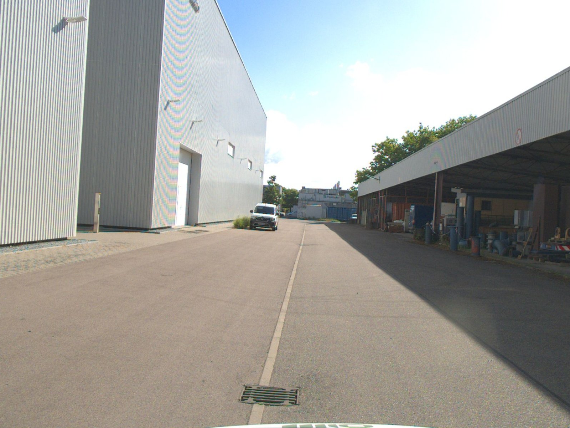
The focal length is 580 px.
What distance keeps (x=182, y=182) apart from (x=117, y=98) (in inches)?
363

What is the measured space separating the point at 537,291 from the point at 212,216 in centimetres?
3211

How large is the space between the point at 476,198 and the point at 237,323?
93.7 ft

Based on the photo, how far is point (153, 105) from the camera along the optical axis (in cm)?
2621

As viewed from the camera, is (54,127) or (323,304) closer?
(323,304)

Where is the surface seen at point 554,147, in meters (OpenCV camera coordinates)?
(13.92, -3.26, 29.37)

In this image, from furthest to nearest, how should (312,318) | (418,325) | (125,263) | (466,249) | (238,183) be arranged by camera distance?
(238,183) > (466,249) > (125,263) > (312,318) > (418,325)

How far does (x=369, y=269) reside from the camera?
16038mm

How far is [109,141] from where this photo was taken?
26302mm

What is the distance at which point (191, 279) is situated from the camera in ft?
38.9

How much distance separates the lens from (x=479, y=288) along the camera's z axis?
40.5 ft

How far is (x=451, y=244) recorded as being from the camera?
2570 cm

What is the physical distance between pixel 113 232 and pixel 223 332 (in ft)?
61.8

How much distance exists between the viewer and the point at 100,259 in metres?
13.7

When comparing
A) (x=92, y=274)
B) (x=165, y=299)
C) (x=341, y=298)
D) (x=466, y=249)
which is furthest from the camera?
(x=466, y=249)

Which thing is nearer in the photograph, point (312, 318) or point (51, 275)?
point (312, 318)

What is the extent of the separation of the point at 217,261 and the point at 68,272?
504 centimetres

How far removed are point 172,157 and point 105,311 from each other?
71.7 ft

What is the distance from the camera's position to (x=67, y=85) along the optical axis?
16.5 metres

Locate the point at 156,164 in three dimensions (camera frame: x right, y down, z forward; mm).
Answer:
(-5846, -2155, 26415)

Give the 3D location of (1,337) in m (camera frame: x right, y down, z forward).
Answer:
(-2.96, 1.23, 6.08)

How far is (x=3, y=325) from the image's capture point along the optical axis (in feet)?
21.6

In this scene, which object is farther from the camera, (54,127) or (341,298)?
(54,127)
